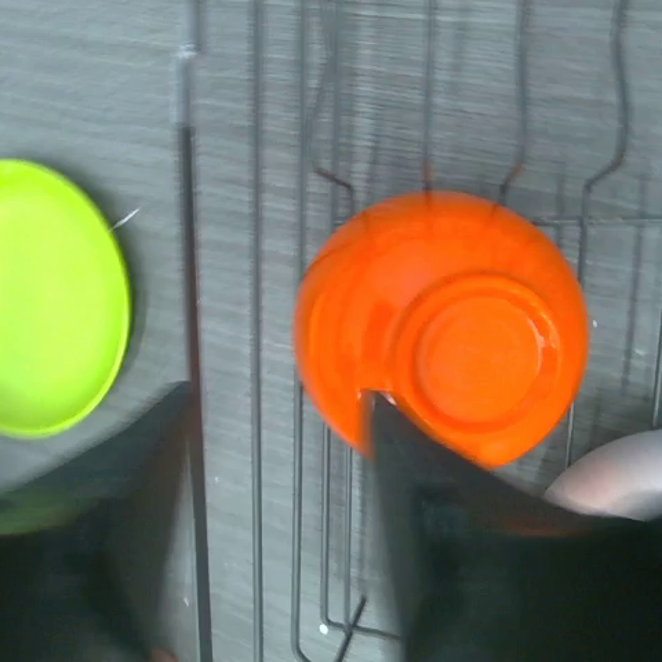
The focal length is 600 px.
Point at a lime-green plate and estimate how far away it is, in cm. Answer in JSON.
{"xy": [18, 288], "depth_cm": 33.9}
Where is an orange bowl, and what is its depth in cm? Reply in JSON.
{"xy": [440, 320], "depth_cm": 19.5}
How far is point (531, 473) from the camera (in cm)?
26.8
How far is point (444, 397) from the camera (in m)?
0.193
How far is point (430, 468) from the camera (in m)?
0.093
